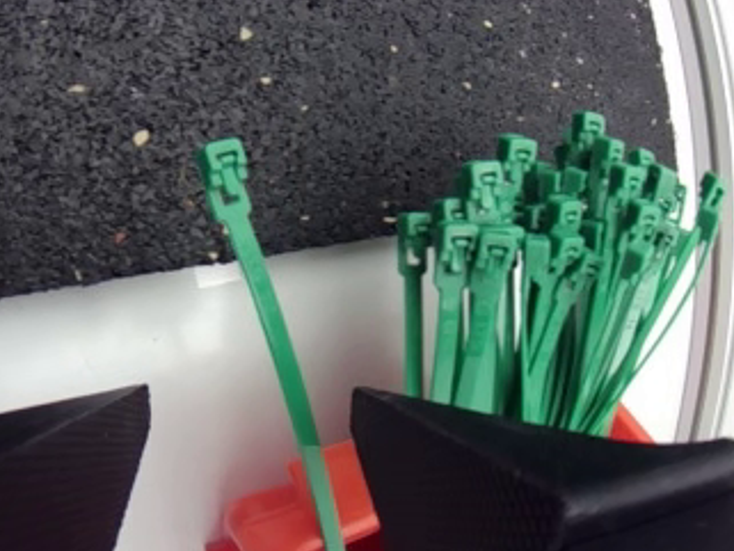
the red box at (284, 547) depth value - 11.0 cm
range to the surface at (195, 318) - 16.0 cm
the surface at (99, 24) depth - 12.1 cm
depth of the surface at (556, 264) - 11.7 cm
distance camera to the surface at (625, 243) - 12.1 cm
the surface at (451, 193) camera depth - 19.6 cm
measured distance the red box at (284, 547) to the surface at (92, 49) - 14.2 cm
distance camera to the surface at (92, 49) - 12.1 cm
